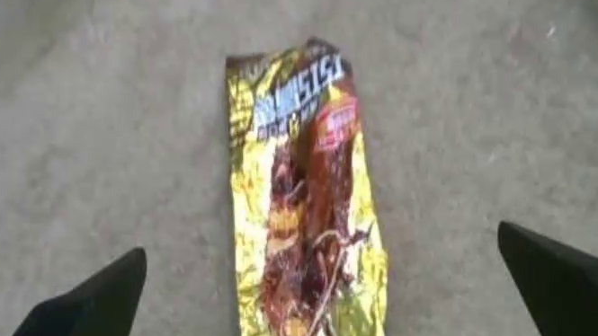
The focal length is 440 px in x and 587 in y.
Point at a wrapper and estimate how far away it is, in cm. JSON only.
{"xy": [307, 175], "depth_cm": 22.2}
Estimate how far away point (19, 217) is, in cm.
23.9
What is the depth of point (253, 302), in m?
0.201
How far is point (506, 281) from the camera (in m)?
0.203
